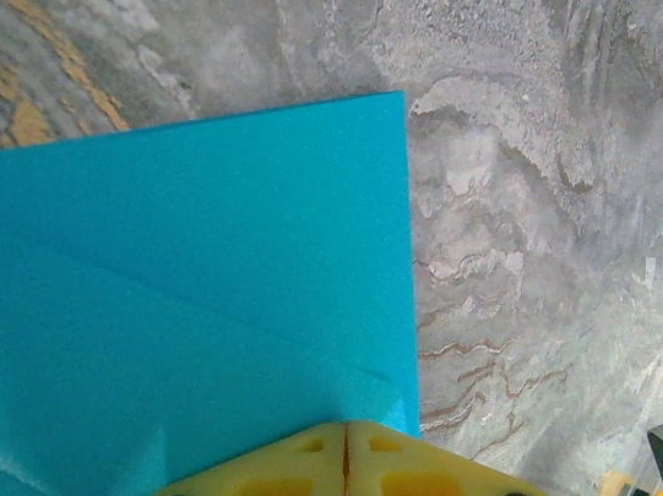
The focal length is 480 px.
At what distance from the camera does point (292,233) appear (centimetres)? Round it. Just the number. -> 8
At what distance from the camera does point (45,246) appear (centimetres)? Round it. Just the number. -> 5
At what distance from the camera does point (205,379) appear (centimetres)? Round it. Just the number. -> 7
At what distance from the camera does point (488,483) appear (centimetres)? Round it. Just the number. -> 6
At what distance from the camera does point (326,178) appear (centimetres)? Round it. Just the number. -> 8
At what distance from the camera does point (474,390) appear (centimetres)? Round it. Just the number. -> 14
